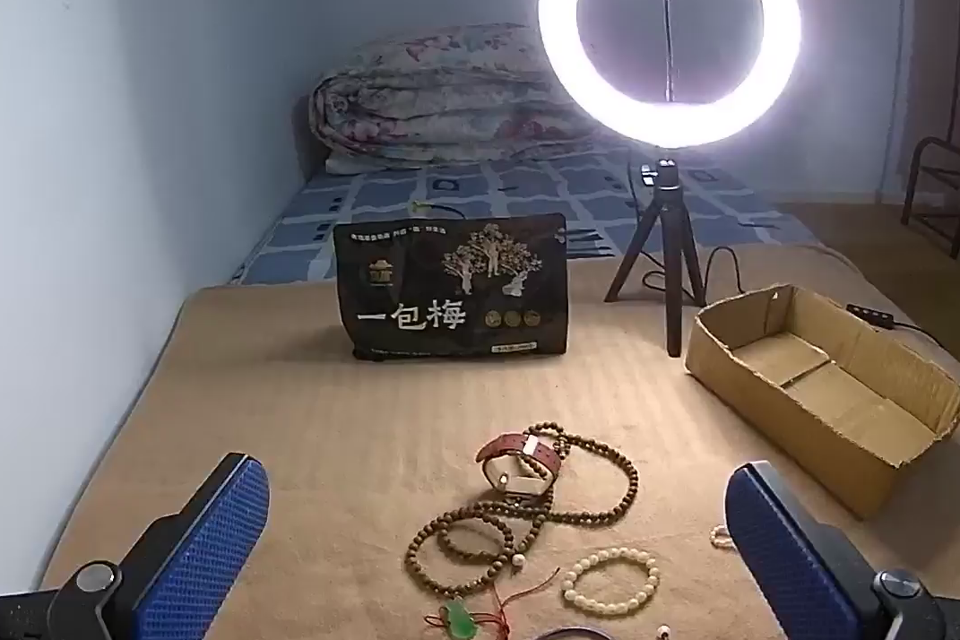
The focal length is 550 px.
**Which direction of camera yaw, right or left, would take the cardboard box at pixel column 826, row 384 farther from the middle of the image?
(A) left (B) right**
A

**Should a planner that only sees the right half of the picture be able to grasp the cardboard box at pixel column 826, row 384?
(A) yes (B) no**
A

